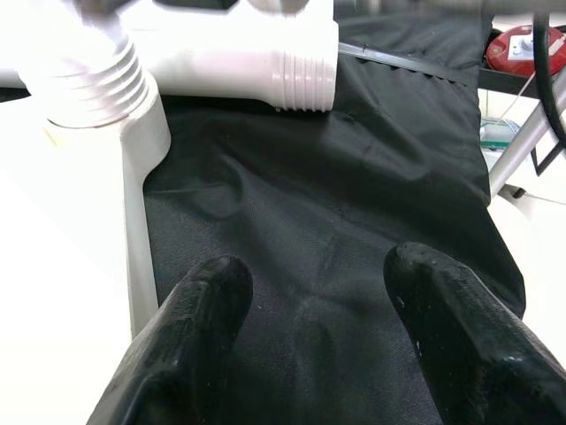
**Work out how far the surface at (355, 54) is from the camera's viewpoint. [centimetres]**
Approximately 24.7 centimetres.

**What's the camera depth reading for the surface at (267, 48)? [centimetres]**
Approximately 16.8 centimetres.

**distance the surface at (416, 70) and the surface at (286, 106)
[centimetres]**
Approximately 10.6 centimetres.

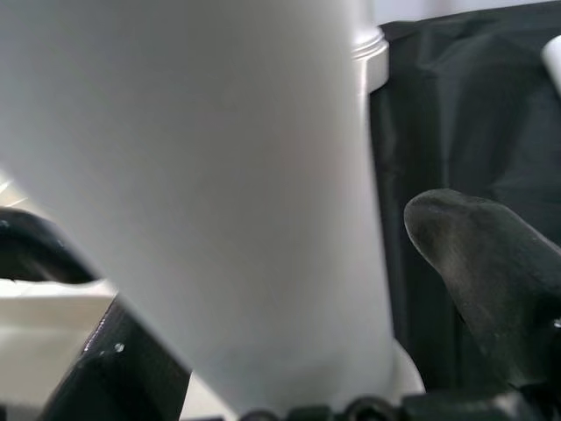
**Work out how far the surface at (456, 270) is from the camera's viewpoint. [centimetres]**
Approximately 8.0 centimetres.

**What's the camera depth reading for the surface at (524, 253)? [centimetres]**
Approximately 6.2 centimetres.

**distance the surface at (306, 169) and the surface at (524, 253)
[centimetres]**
Approximately 4.1 centimetres.

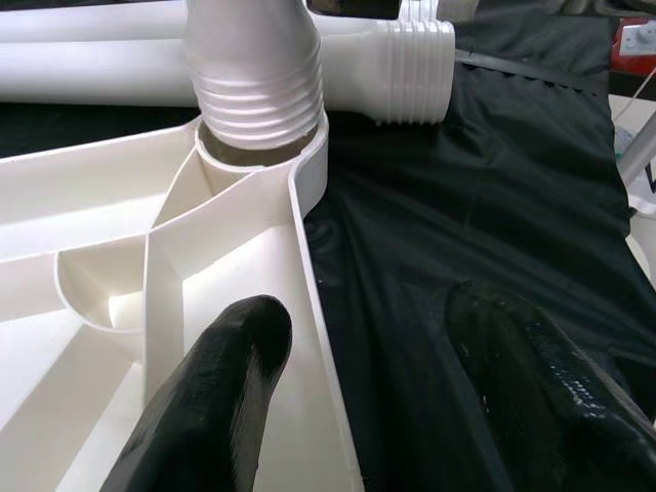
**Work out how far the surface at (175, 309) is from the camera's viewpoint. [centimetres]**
Approximately 15.3 centimetres.

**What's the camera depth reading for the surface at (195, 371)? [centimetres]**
Approximately 6.7 centimetres.

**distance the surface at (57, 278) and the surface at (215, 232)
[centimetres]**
Approximately 5.5 centimetres.

